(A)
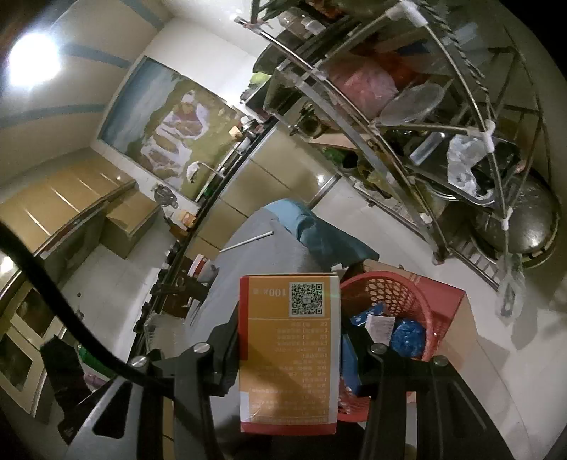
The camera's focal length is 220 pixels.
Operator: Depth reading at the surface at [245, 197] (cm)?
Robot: Around 178.0 cm
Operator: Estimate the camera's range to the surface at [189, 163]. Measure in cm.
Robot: Around 204.9 cm
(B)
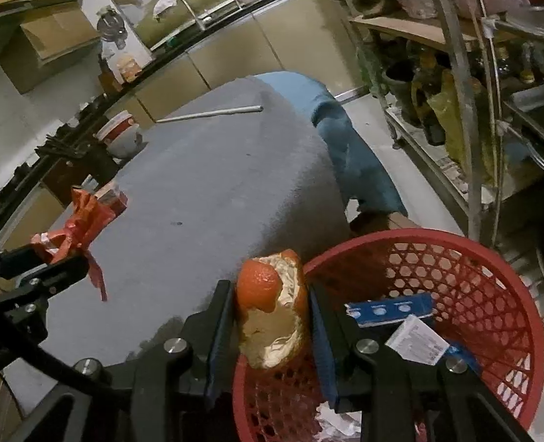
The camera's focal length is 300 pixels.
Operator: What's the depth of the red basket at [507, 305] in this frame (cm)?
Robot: Around 17.0 cm
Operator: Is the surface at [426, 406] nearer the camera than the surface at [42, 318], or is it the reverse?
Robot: The surface at [426, 406]
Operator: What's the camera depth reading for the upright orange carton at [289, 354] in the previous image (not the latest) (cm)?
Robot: Around 9.0 cm
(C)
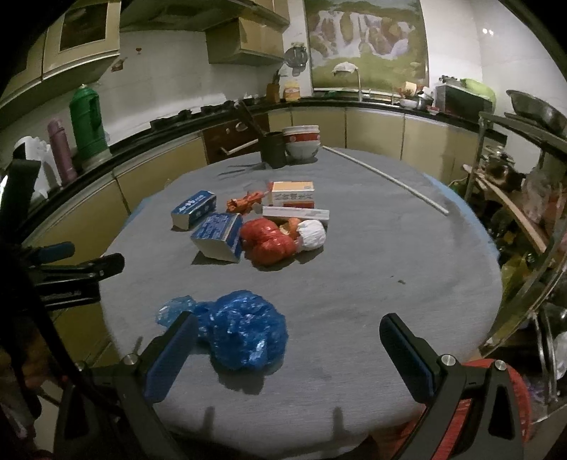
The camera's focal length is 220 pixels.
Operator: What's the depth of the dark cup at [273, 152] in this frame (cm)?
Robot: Around 57.2 cm
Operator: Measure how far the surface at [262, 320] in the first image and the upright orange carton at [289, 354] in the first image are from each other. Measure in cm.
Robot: Around 2.0 cm
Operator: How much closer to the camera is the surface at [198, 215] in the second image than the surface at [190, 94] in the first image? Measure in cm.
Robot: 134.9 cm
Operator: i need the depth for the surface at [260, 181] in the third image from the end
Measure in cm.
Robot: Around 172.5 cm
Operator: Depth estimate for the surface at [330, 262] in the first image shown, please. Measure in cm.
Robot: Around 47.6 cm
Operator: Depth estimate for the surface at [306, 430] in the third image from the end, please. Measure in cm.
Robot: Around 7.6 cm
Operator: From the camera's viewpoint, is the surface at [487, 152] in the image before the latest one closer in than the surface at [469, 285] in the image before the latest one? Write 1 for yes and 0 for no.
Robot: 0
